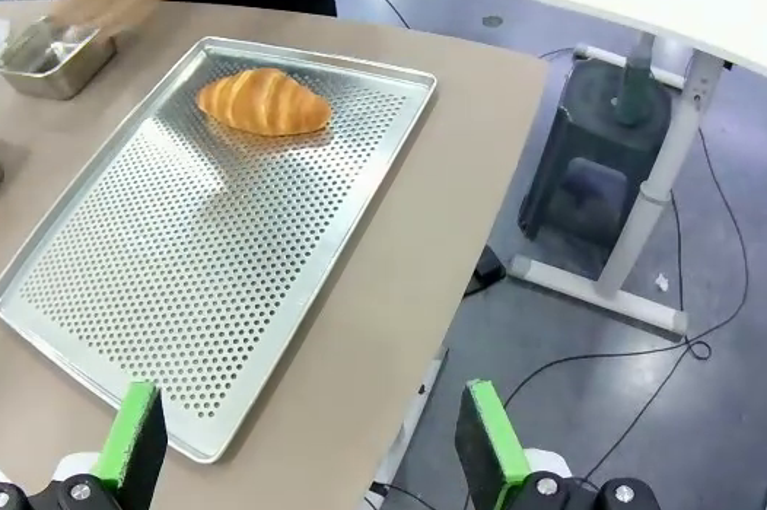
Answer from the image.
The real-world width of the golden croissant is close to 7cm.
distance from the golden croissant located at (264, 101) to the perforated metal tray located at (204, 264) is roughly 16cm
